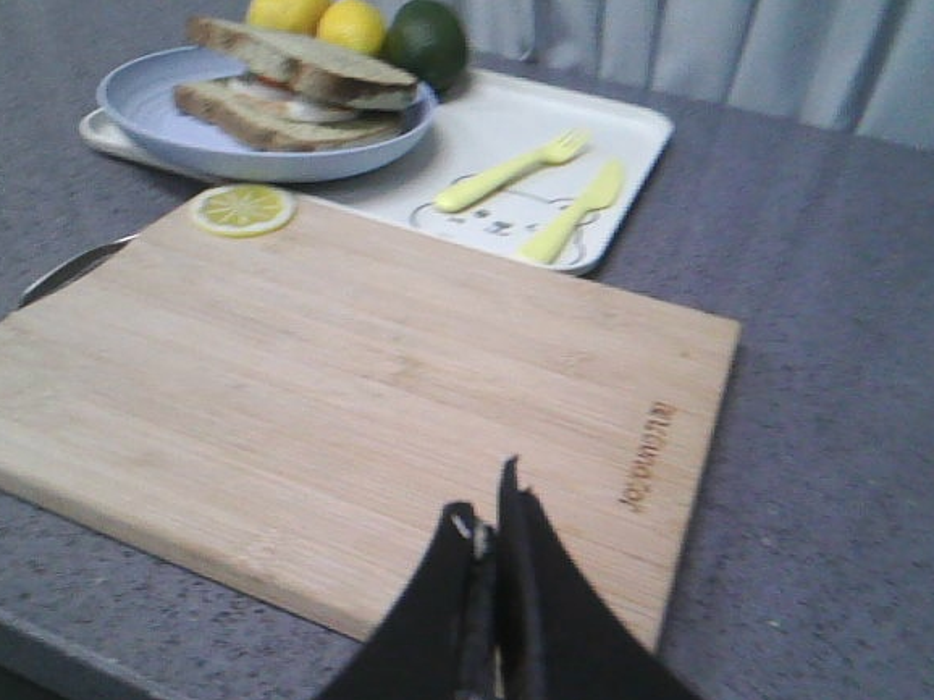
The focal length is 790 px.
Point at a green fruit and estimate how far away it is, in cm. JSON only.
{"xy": [427, 46], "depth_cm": 63.3}
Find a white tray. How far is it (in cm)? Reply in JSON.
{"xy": [503, 117], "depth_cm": 65.1}
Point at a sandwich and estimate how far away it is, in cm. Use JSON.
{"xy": [309, 94], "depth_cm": 51.7}
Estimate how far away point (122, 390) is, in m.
0.350
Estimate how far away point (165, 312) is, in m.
0.395
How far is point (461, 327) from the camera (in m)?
0.405
